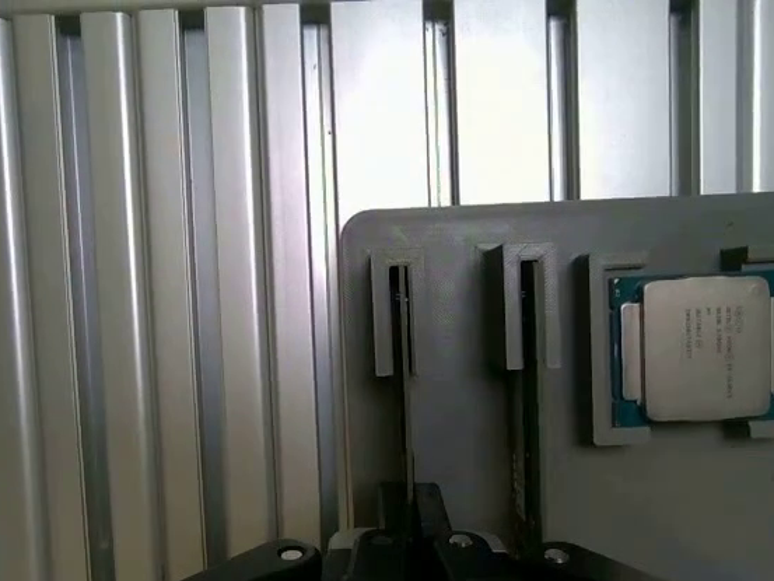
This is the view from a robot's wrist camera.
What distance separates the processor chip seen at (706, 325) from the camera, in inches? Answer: Around 6.3 in.
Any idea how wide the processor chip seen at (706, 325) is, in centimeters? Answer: About 3.8 cm.
